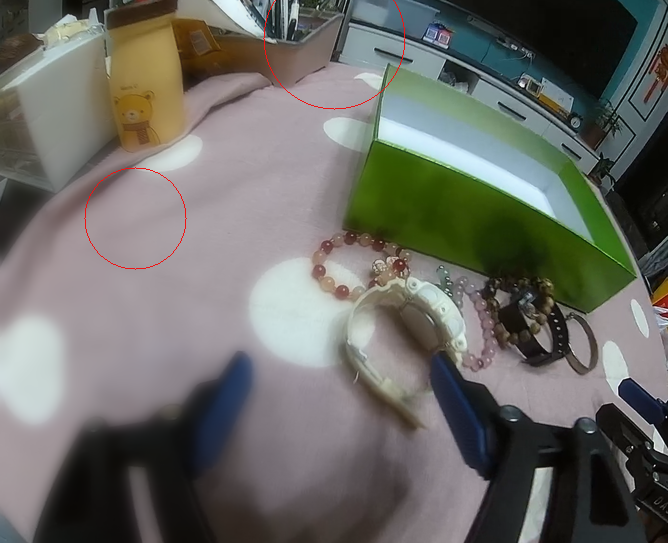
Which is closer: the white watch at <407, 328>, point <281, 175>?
Of point <281, 175> and the white watch at <407, 328>, the one nearer the lens is the white watch at <407, 328>.
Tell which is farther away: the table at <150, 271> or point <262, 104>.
Of the table at <150, 271> and point <262, 104>, the more remote from the camera is point <262, 104>.
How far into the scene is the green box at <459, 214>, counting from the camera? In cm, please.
The green box at <459, 214> is at a depth of 16.9 centimetres.
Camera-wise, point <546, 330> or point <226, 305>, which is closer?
Comparing point <546, 330> and point <226, 305>, the smaller distance from the camera belongs to point <226, 305>.
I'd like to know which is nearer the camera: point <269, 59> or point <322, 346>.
Of point <269, 59> and point <322, 346>, nearest the camera position is point <322, 346>.
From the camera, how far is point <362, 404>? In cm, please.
The camera is separated from point <362, 404> by 13.9 centimetres.
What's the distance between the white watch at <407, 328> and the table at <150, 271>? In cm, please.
Taking depth into account, the white watch at <407, 328> and the table at <150, 271> are 16.0 centimetres apart.
